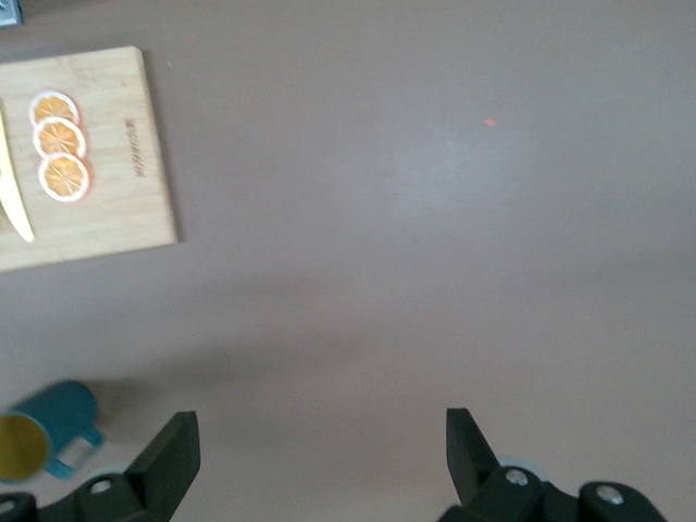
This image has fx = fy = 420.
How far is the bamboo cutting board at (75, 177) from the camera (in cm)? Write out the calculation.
True span ≈ 23.7 cm
Edge pixels: (57, 56), (88, 257)
Apparent span = sqrt((88 - 57)^2 + (257 - 56)^2) = 203 px
Depth = focal length * true span / apparent span = 420 * 23.7 / 203 = 49.0 cm
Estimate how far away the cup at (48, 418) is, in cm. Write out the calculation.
True span ≈ 9.9 cm
Edge pixels: (46, 387), (52, 474)
Apparent span = sqrt((52 - 46)^2 + (474 - 387)^2) = 87 px
Depth = focal length * true span / apparent span = 420 * 9.9 / 87 = 47.8 cm
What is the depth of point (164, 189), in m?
0.511
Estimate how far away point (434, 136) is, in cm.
53.2
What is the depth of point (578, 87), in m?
0.533
